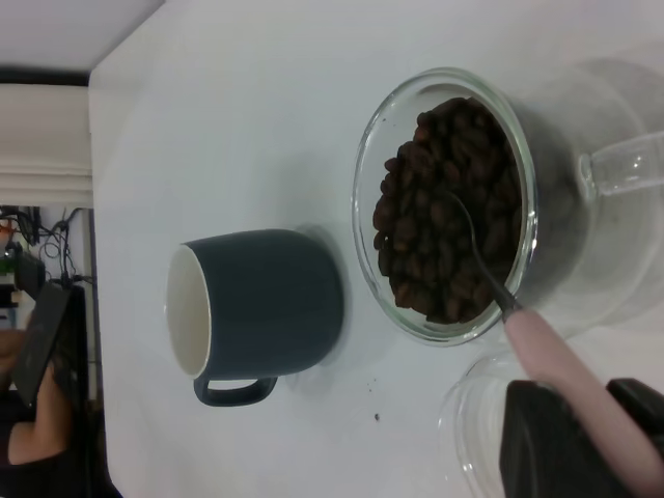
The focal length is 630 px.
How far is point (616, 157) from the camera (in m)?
0.173
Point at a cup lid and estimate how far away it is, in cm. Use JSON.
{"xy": [473, 424], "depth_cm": 30.3}
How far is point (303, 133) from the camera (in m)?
0.424
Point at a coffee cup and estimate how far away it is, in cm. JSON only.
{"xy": [445, 208], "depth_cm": 21.1}
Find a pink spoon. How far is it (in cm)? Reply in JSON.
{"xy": [561, 357], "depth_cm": 12.2}
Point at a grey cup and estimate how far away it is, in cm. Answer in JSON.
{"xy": [259, 302], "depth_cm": 35.3}
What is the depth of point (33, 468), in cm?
185.7
